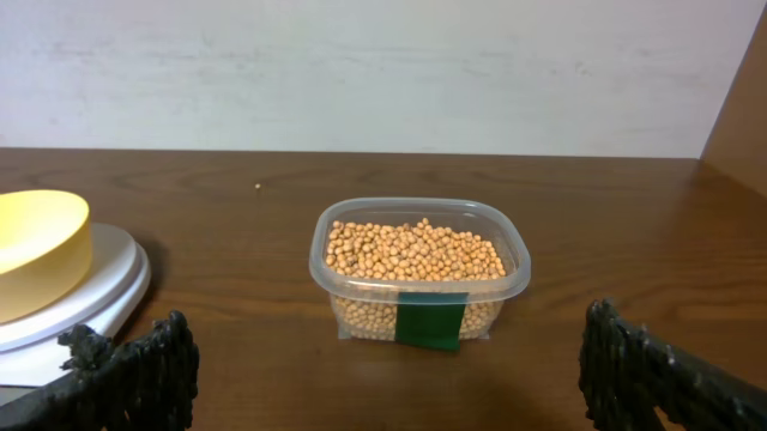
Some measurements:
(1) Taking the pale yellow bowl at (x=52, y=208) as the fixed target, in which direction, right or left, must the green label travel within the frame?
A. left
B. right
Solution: A.
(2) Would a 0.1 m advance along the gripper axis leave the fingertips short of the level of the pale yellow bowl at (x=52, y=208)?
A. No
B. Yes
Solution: B.
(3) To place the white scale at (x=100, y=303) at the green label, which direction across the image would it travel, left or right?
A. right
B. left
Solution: A.
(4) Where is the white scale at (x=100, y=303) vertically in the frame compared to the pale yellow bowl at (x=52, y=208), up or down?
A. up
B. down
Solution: B.
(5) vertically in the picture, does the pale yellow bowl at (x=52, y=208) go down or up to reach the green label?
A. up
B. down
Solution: B.
